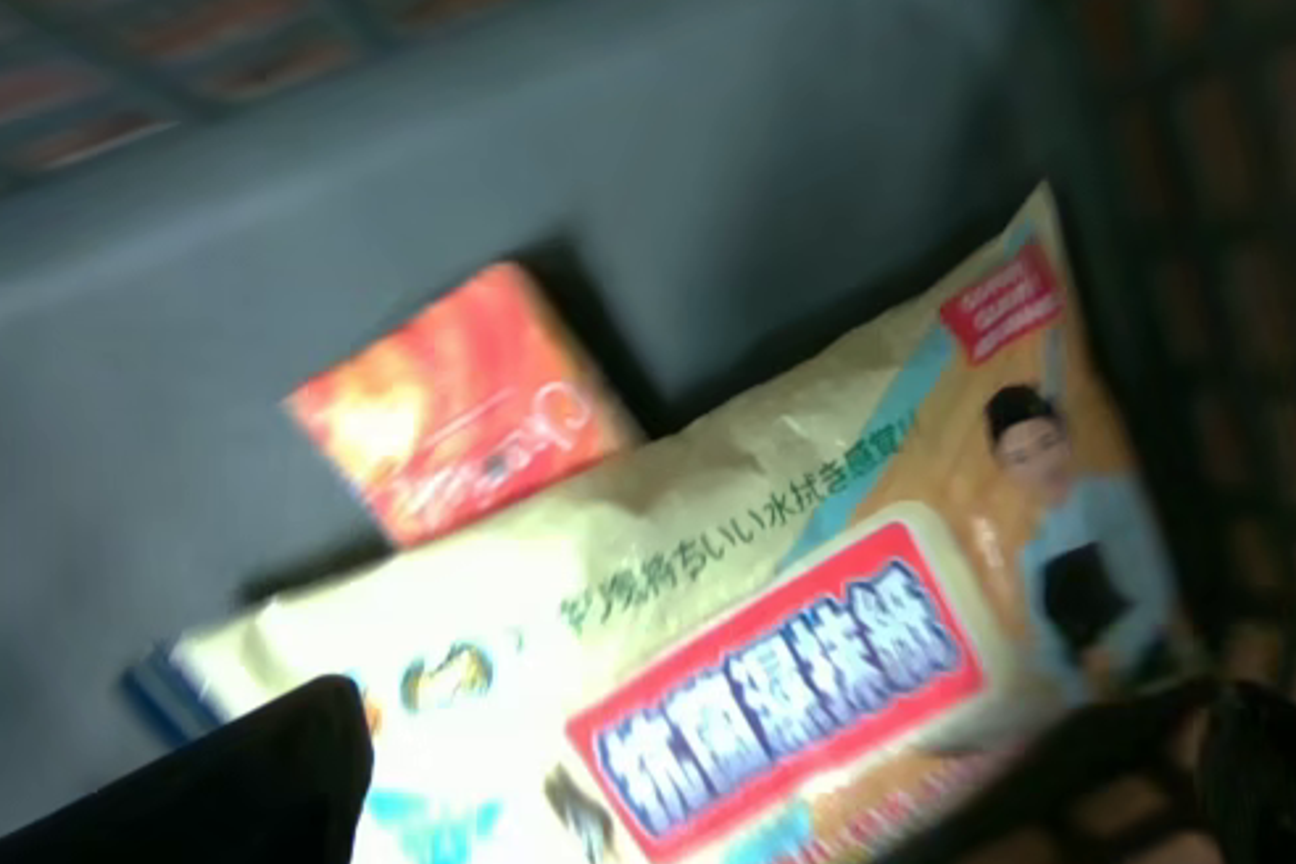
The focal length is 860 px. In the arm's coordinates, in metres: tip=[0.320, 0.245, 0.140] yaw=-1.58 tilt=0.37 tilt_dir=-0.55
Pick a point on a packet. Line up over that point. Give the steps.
Packet: at (704, 670)
Going straight down, the gripper lands at: (694, 535)
Gap right in the image ≈ 0.001 m
Gap up in the image ≈ -0.029 m
Image right, in the arm's axes = (cos(yaw), sin(yaw)) = (cos(-1.58), sin(-1.58)) = (-0.009, -1.000)
Image up, in the arm's axes = (-sin(yaw), cos(yaw)) = (1.000, -0.009)
Move = gap right × image right + gap up × image up = 0.001 × (-0.009, -1.000) + (-0.029) × (1.000, -0.009) = (-0.029, -0.001) m
New position = tip + move = (0.320, 0.245) + (-0.029, -0.001) = (0.291, 0.244) m
Distance to move = √((-0.029)² + (-0.001)²) = 0.029 m
Lined up already (within 0.02 m)? 0.029 ≥ 0.02, so no
